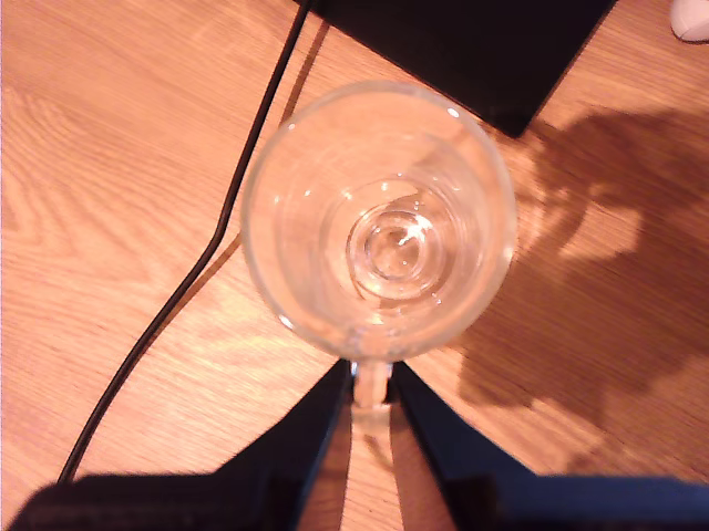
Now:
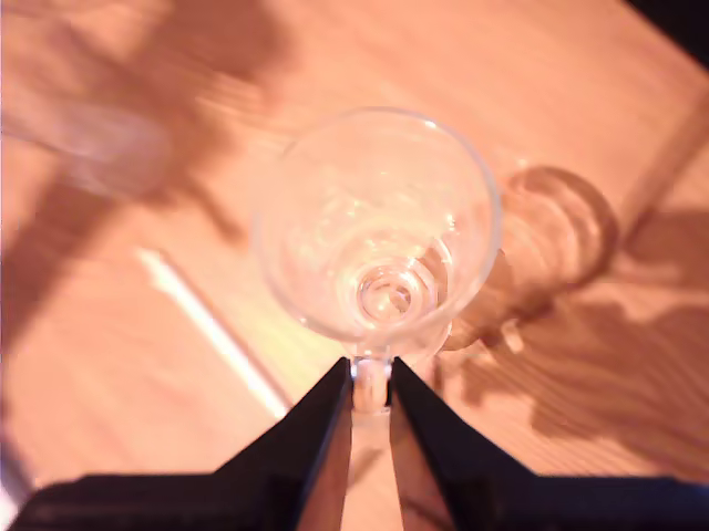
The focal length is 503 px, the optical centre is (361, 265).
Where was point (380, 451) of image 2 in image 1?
hidden
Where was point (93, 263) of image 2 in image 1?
out of view
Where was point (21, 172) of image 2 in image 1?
out of view
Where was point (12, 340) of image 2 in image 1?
out of view
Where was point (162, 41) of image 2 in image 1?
out of view
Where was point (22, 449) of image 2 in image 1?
out of view
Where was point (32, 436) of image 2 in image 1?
out of view
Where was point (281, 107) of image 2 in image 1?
out of view
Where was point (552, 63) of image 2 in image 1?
[149, 28]
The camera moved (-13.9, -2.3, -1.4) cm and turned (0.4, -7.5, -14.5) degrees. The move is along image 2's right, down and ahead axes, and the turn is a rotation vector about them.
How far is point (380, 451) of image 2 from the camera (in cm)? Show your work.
Same point in image 1: hidden, so can't triangulate
Depth ≈ 27.5 cm
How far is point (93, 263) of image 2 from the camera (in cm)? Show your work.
Same point in image 1: out of view, so can't triangulate
Depth ≈ 32.6 cm
